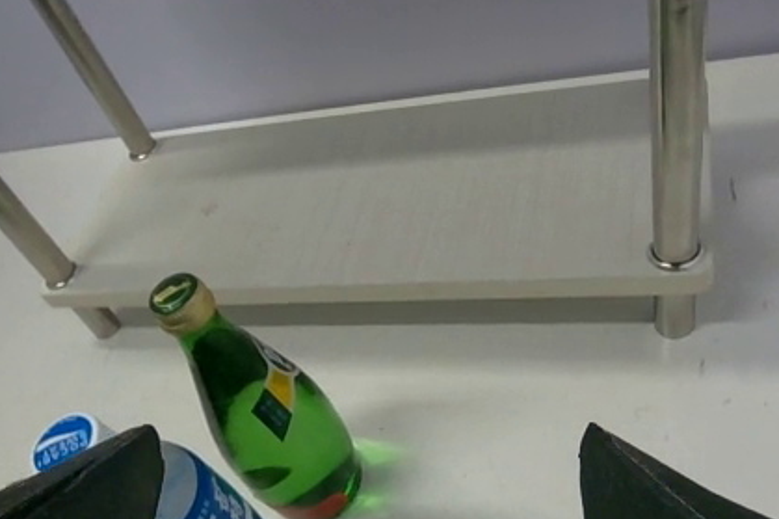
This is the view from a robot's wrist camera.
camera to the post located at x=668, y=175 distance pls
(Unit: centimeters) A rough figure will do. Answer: The z-distance from the camera to the post located at x=668, y=175 is 37 cm.
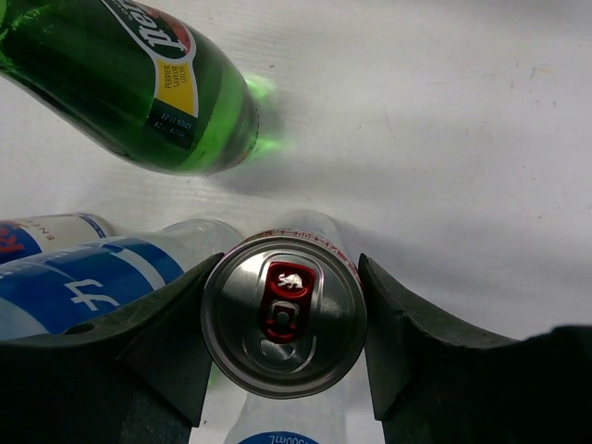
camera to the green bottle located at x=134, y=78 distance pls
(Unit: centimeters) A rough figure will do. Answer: The z-distance from the camera to the green bottle located at x=134, y=78 is 11 cm.
